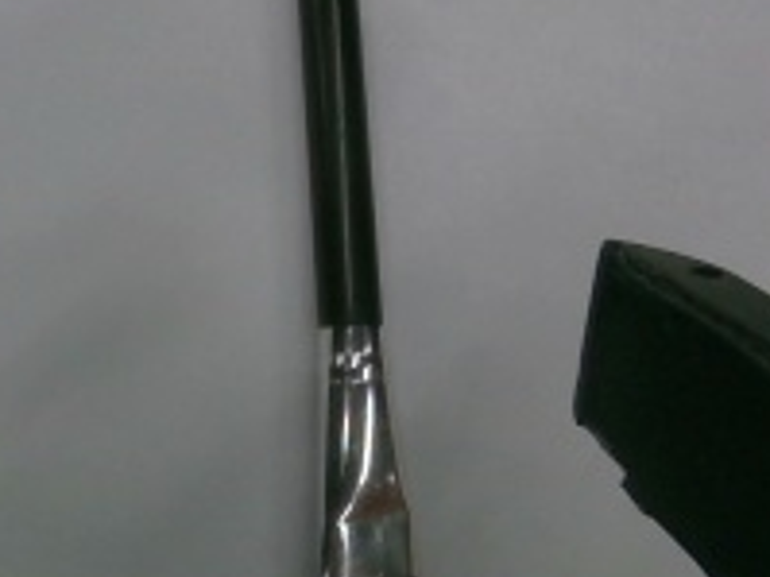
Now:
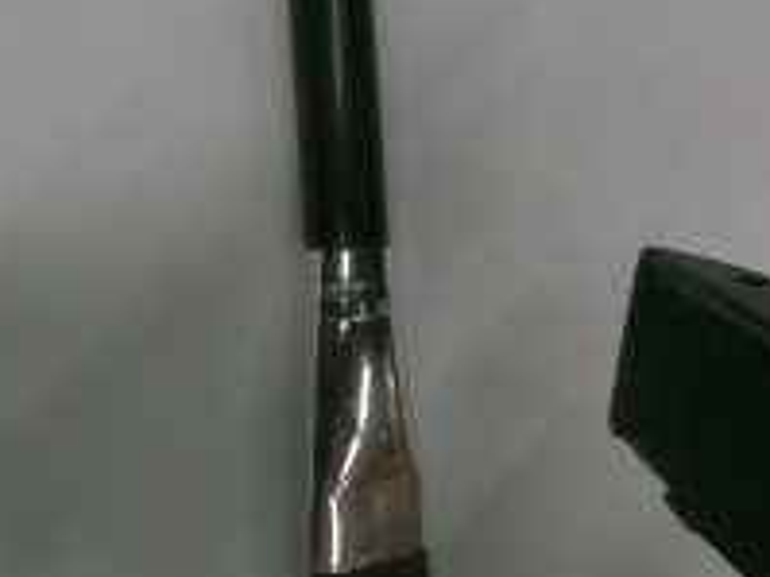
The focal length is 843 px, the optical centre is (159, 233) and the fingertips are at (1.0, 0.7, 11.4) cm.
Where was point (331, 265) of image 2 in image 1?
[339, 339]
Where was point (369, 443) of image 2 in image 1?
[370, 480]
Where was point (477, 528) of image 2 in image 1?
[460, 567]
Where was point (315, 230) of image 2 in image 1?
[326, 311]
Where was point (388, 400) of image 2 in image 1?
[385, 447]
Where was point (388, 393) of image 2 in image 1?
[384, 441]
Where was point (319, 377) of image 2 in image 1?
[328, 429]
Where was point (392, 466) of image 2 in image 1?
[388, 502]
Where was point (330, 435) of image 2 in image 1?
[339, 473]
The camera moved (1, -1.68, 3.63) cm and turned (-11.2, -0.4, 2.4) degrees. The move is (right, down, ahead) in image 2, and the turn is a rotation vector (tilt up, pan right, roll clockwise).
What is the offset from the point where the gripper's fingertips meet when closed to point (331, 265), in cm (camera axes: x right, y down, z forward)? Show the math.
Match in image 1: (339, 339)
Lens distortion: small
Without the rotation = (339, 339) rotated by (11.2, 0.4, -2.4) degrees = (345, 166)
Parallax in y = 166 - 265 = -99 px
Pixels from centre = 166 - 233 = -67 px
Depth = (focal length · move down - pixels from centre · move ahead) / parallax = (843 · (-1.68) - (-67) · 3.63) / (-99) = (-1416.24 - (-243.21)) / (-99) = -1173.03 / (-99) = 11.8 cm
Right of the camera = (x - centre x) · depth / focal length = (331 - 159) · 11.8 / 843 = 2.4 cm
Down from the camera = (y - centre y) · depth / focal length = (265 - 233) · 11.8 / 843 = 0.4 cm
From the fingertips = (right, down, depth) - fingertips = (2.4, 0.4, 11.8) - (1.0, 0.7, 11.4) = (1.4, -0.3, 0.4) cm
If I closed now, would that point be between the fingertips? maybe
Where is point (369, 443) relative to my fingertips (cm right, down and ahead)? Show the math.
Match in image 1: (370, 480)
Lens distortion: small
Without the rotation = (370, 480) rotated by (11.2, 0.4, -2.4) degrees = (375, 300)
Parallax in y = 300 - 443 = -143 px
Pixels from centre = 300 - 233 = 67 px
Depth = (focal length · move down - pixels from centre · move ahead) / parallax = (843 · (-1.68) - 67 · 3.63) / (-143) = (-1416.24 - 243.21) / (-143) = -1659.45 / (-143) = 11.6 cm
Right of the camera = (x - centre x) · depth / focal length = (369 - 159) · 11.6 / 843 = 2.9 cm
Down from the camera = (y - centre y) · depth / focal length = (443 - 233) · 11.6 / 843 = 2.9 cm
From the fingertips = (right, down, depth) - fingertips = (2.9, 2.9, 11.6) - (1.0, 0.7, 11.4) = (1.9, 2.2, 0.2) cm
If I closed now, would that point be between the fingertips? no
